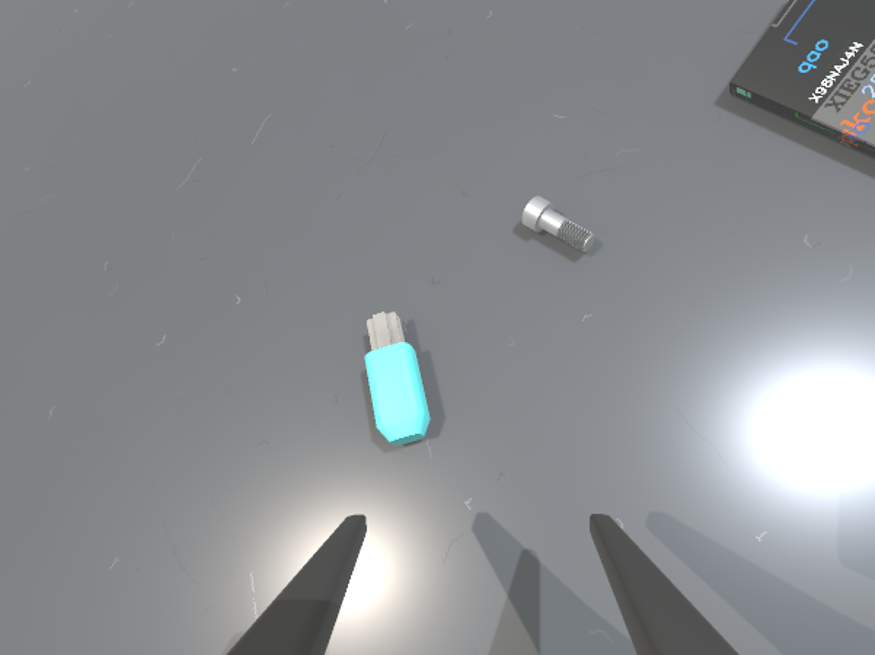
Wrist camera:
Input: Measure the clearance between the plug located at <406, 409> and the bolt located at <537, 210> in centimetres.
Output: 6.2
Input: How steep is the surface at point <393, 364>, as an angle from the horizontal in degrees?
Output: 1
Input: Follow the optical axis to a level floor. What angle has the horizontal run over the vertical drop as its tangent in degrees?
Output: 28
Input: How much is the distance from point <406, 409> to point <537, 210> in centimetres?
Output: 9.1
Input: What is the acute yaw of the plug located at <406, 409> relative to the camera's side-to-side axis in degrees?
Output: 77
